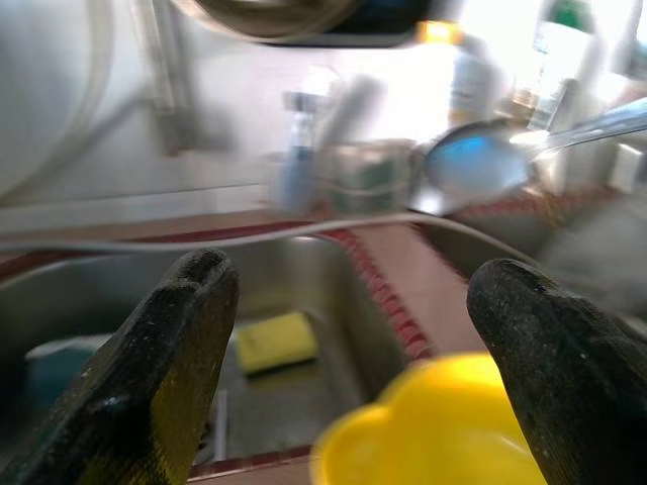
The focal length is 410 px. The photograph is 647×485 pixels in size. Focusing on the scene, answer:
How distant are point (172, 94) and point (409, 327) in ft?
1.27

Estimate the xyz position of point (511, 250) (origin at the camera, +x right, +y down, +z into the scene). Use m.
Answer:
(0.261, 0.014, 0.566)

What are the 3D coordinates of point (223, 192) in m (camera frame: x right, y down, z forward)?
(-0.139, -0.066, 0.566)

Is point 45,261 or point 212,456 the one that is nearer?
point 212,456

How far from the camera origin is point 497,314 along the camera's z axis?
0.09 m

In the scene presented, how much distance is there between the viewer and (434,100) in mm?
477

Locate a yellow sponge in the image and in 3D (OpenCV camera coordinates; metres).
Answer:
[275,338], at (-0.062, 0.125, 0.517)

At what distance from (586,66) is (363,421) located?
2.132 ft

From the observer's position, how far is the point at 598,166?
0.60 metres

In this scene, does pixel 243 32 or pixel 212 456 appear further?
pixel 243 32

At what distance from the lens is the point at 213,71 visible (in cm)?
50.3

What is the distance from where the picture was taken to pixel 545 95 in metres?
0.54

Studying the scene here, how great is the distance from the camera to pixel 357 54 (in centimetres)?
52.9

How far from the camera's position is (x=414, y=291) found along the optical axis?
364 millimetres

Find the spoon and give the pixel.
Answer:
(475,163)

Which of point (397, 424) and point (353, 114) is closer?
point (397, 424)

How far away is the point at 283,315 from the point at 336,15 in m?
0.37

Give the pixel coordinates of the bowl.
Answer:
(434, 424)

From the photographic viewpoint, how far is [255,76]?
51.5cm

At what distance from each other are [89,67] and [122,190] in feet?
0.49
